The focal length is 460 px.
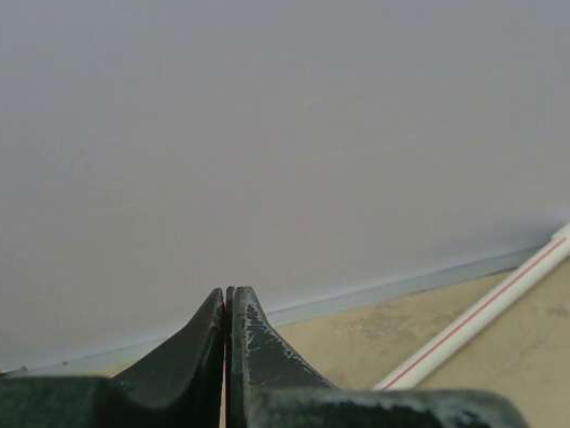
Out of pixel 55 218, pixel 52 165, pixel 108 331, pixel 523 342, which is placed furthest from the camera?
pixel 108 331

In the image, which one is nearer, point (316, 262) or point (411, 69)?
point (411, 69)

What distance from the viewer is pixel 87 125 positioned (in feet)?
1.310

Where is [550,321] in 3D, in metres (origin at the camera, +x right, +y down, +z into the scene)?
(0.300, 0.123, 0.538)

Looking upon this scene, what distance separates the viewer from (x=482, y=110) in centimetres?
47.1

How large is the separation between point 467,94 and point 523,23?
7.3 centimetres

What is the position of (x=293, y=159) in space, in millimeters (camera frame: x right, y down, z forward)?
(8, -55, 465)

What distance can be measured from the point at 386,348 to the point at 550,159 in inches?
11.13

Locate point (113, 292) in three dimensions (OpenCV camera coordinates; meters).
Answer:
(-0.204, 0.094, 0.538)

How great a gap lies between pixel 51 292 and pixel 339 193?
0.349 metres

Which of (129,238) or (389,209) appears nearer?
(129,238)

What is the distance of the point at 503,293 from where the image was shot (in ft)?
1.779

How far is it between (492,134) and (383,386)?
28.9 cm

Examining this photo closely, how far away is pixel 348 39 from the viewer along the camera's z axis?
397 mm

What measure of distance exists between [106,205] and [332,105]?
24.3 cm

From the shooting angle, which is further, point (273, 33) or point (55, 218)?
point (55, 218)

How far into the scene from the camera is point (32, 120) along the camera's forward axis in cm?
38.5

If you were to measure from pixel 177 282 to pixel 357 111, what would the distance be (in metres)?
0.286

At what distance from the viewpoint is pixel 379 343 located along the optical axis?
0.548m

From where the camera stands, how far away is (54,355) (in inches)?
23.43

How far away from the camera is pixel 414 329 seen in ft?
1.820

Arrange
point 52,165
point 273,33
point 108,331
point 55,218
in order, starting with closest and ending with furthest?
1. point 273,33
2. point 52,165
3. point 55,218
4. point 108,331

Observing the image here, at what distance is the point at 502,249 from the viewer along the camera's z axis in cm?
62.1
